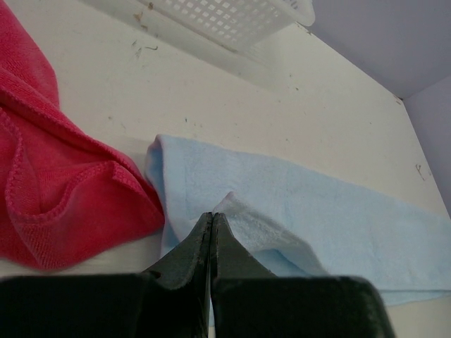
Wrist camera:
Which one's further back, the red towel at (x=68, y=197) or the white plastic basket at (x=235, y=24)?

white plastic basket

